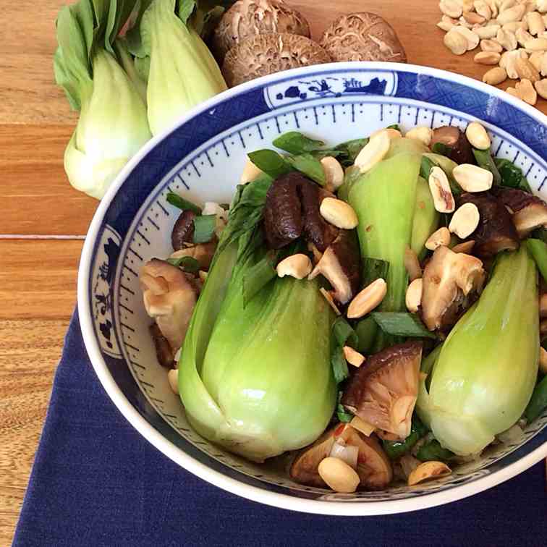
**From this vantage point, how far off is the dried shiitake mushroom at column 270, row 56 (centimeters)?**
42.5 cm or so.

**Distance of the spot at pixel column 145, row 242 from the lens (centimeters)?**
About 34.6 cm.

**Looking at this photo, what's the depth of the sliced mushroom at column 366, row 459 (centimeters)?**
Maybe 29.7 cm.

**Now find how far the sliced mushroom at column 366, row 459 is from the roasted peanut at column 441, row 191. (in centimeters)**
Around 9.9 cm, point to point.

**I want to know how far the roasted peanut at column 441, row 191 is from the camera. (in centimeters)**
Approximately 32.9 cm.

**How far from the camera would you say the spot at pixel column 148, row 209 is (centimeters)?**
34.7 cm.

